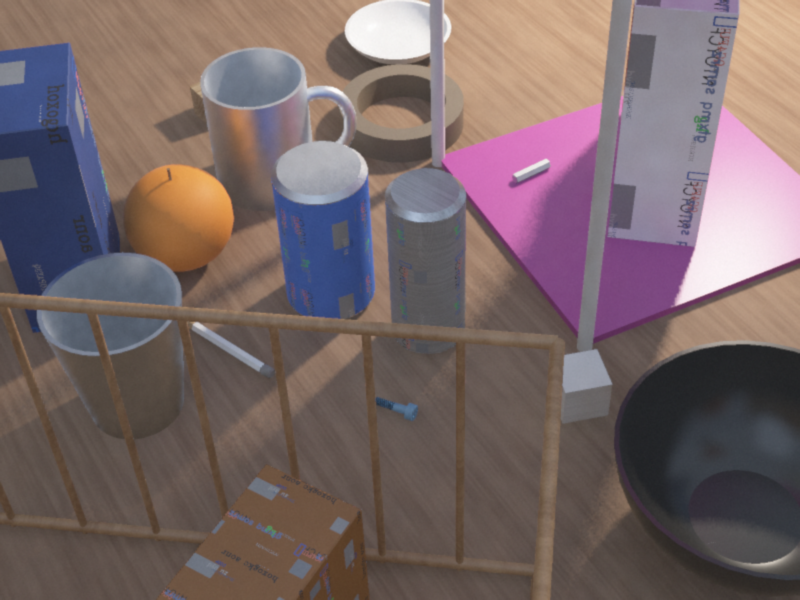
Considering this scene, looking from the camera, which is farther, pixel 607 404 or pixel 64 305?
pixel 607 404

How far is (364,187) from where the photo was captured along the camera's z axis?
0.858 meters

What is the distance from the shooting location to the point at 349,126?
1004mm

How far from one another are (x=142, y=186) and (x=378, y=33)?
0.343 metres

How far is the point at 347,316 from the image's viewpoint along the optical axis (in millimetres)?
922

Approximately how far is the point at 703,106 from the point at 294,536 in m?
0.437

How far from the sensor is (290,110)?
0.960 meters

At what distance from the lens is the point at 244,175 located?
991 millimetres

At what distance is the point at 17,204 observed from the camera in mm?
842

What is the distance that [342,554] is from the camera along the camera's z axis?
631mm

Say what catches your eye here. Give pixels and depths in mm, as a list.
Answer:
- can [426,253]: 826 mm
- box [671,117]: 880 mm

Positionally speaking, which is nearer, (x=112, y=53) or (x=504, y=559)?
(x=504, y=559)

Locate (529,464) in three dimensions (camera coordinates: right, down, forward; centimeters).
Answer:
(8.5, 10.8, 83.1)

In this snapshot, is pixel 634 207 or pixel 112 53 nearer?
pixel 634 207

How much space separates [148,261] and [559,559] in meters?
0.327

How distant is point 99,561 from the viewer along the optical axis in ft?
2.588

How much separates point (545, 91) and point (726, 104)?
0.157m

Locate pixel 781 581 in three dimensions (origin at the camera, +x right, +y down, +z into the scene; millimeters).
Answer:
(207, 153, 687)
